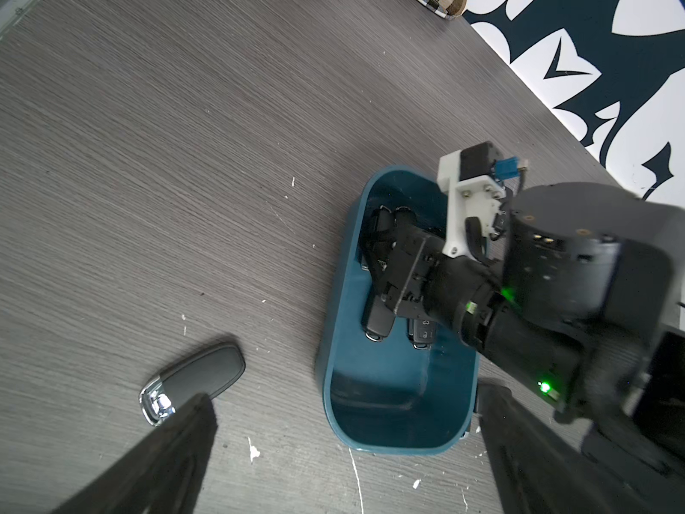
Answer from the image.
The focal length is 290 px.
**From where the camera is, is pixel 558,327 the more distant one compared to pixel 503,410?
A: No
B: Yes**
B

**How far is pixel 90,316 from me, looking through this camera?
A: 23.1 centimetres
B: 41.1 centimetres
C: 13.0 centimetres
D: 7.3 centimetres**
A

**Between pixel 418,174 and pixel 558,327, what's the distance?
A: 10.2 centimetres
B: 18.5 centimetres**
B

